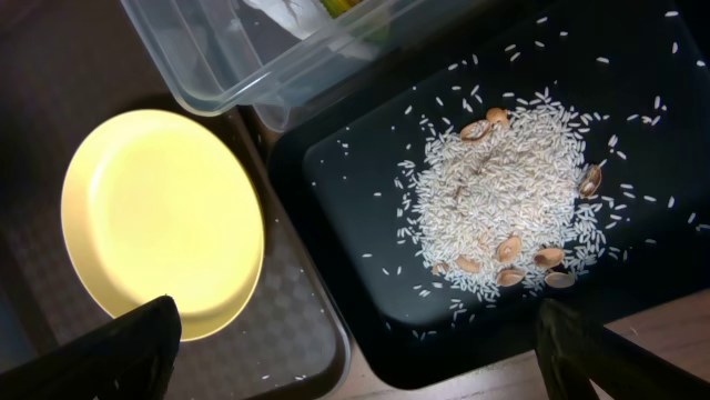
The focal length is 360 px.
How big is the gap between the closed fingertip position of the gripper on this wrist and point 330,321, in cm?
19.8

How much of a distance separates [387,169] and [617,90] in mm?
149

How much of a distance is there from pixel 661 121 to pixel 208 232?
32.2 cm

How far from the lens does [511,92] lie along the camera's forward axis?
9.05 inches

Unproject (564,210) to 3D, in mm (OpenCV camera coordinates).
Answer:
(138, 8, 232)

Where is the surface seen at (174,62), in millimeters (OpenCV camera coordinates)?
(-94, -72, 189)

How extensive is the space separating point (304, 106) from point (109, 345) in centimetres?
20.9

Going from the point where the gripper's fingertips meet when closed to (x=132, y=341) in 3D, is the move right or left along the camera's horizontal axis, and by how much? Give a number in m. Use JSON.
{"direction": "left", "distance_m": 0.047}

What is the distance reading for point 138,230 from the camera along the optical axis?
309 mm

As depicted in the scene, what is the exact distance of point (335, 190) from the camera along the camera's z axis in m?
0.266

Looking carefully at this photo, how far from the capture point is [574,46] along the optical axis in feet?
0.717

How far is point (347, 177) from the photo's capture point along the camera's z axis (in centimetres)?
26.2

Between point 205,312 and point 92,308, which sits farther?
point 92,308

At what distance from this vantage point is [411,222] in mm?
256

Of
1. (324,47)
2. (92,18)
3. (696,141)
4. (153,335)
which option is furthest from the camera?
(92,18)

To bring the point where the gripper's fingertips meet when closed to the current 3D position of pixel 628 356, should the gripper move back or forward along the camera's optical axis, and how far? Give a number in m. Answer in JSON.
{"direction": "back", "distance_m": 0.030}

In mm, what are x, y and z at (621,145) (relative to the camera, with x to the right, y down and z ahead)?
(167, -33, 221)

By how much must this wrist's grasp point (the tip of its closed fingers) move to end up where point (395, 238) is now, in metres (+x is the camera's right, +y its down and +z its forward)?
(0.032, -0.006, 0.166)

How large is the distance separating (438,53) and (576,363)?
0.652 feet

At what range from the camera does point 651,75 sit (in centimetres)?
21.2

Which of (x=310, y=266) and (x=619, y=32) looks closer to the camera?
(x=619, y=32)

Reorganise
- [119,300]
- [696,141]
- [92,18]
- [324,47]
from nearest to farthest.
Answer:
[324,47] < [696,141] < [92,18] < [119,300]

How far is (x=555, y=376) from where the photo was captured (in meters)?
0.086

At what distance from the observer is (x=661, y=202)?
8.66 inches

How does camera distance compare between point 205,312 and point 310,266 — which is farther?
point 205,312

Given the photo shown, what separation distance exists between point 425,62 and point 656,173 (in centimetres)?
15.8

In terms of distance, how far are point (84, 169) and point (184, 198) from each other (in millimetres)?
99
